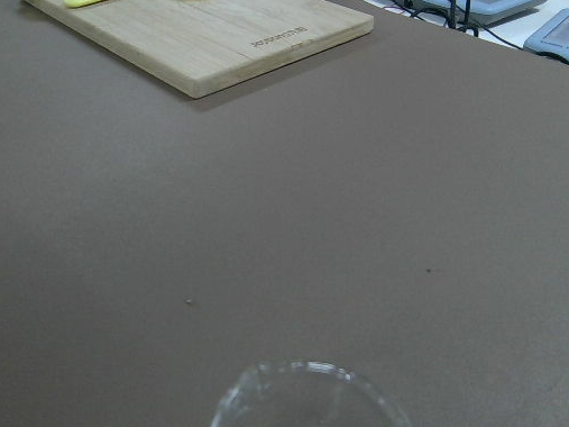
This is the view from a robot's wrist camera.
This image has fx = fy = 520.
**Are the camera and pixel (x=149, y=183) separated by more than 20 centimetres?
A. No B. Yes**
B.

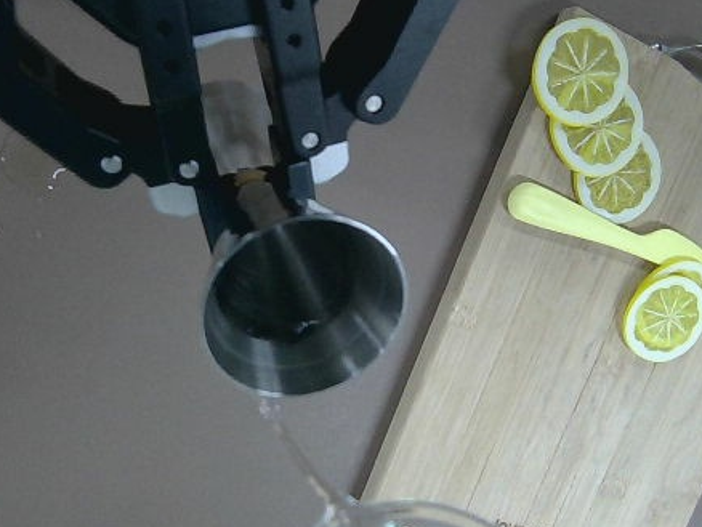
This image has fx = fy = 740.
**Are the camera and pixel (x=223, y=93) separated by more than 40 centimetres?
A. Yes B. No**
B.

